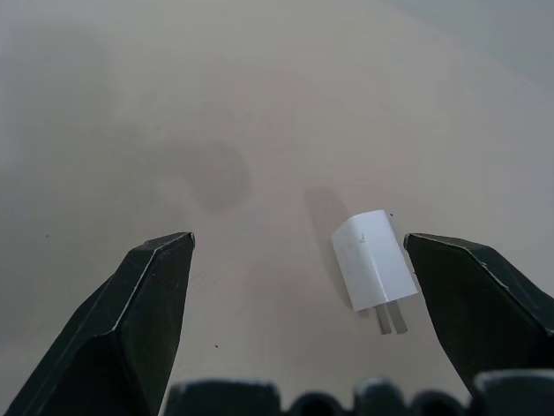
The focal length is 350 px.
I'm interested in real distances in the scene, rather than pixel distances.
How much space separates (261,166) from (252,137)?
0.072 feet

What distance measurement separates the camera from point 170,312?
0.080 metres

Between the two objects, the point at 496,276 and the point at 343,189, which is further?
the point at 343,189

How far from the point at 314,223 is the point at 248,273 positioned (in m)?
0.052

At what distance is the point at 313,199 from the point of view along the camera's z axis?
0.212 m

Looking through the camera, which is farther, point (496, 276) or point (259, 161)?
point (259, 161)

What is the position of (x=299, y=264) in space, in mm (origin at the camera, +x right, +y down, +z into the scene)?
(12, 31, 191)

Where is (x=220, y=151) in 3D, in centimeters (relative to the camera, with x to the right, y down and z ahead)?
(-3.5, -3.4, 21.2)

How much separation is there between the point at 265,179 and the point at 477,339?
0.153 meters

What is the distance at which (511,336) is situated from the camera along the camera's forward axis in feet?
0.208

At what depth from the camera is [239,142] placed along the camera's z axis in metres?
0.218

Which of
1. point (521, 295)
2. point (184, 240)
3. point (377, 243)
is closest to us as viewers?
point (521, 295)

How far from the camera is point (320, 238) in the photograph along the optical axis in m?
0.202

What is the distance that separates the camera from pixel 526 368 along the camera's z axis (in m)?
0.061

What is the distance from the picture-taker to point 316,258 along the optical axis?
0.643 ft

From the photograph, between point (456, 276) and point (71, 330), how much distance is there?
7.8 cm

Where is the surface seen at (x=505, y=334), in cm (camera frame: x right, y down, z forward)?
(4.3, 2.3, 6.5)

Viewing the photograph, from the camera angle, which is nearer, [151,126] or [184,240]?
[184,240]

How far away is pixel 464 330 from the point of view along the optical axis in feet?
0.249

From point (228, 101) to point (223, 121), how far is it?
1.7cm

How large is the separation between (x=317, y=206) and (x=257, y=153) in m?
0.049

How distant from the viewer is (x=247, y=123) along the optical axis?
225 mm

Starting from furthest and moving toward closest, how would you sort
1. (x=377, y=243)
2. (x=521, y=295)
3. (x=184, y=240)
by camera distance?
1. (x=377, y=243)
2. (x=184, y=240)
3. (x=521, y=295)
